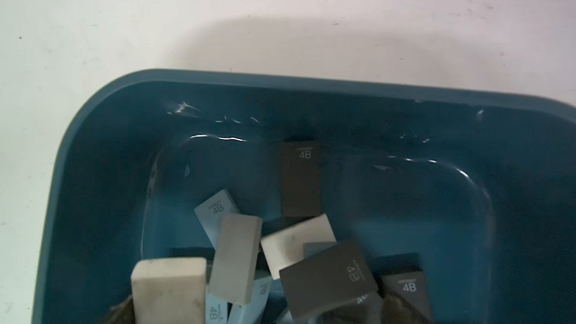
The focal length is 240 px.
the storage box at [99, 113] L-R distance from jaws ... left 0.08 metres
the smudged white eraser at [169, 318] L-R distance from jaws ... left 0.03 metres
forward TCP travel left to the storage box at [99, 113] ... 0.06 metres
